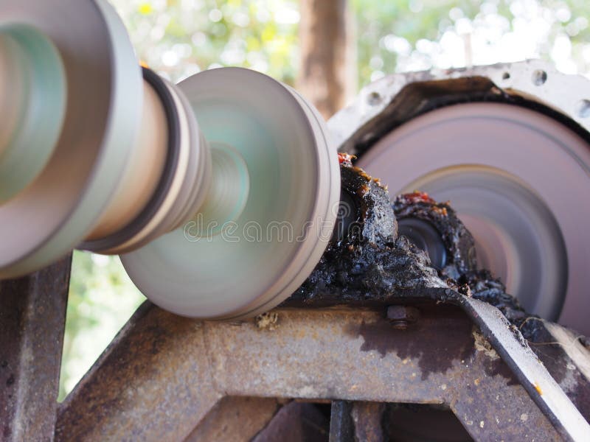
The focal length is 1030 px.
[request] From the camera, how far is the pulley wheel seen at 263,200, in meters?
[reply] Roughly 0.872 m.
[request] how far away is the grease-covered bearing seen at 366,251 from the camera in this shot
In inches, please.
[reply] The depth is 36.7 in.
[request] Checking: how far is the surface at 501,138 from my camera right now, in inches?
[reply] 48.8 in, roughly.
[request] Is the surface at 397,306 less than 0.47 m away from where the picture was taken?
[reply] No
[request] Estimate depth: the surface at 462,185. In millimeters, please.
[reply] That's 1276 mm.
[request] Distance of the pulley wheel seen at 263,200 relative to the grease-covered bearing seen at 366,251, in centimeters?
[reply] I'd say 11.9 cm.
